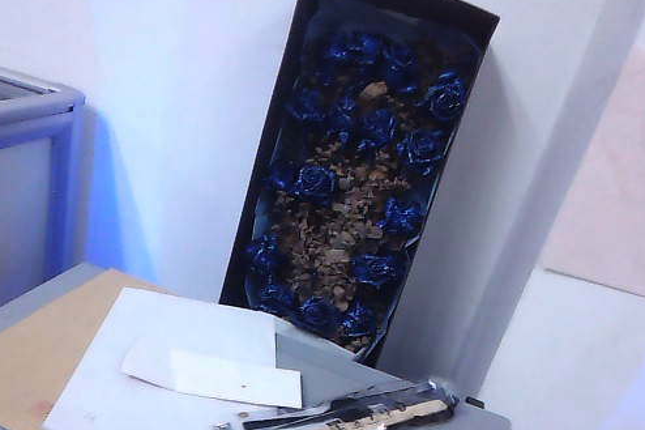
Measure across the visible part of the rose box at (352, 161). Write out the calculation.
True size ≈ 21.1 cm
Opposite edges: (263, 130), (436, 190)
Size in the image = √((436 − 263)² + (190 − 130)²) = 183 px
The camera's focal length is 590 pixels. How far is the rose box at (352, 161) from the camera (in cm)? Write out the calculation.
Distance = focal length × true size ÷ size in the image = 590 × 21.1 ÷ 183 = 68.0 cm
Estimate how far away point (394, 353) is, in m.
0.876
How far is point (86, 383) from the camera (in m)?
0.439
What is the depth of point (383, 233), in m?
0.705
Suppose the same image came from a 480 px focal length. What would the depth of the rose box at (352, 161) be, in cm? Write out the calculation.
Distance = focal length × true size ÷ size in the image = 480 × 21.1 ÷ 183 = 55.3 cm
